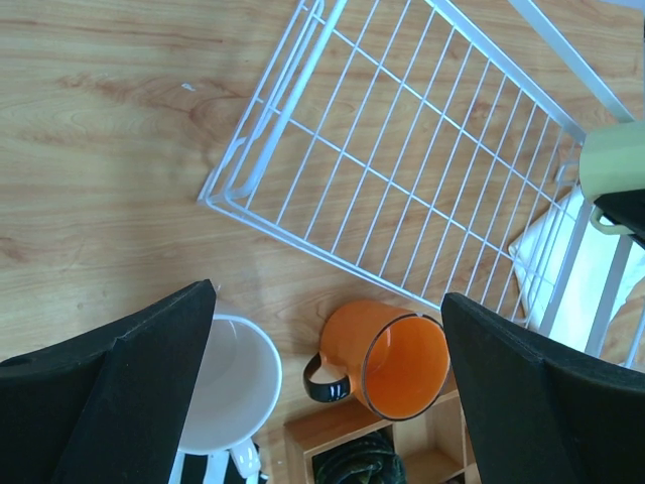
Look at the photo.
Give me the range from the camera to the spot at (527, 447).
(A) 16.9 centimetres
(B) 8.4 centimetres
B
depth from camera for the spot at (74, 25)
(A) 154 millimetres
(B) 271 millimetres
B
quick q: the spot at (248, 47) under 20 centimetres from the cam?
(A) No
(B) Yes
A
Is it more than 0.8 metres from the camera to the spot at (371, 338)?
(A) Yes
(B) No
B
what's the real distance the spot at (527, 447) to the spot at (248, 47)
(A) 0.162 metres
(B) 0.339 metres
B
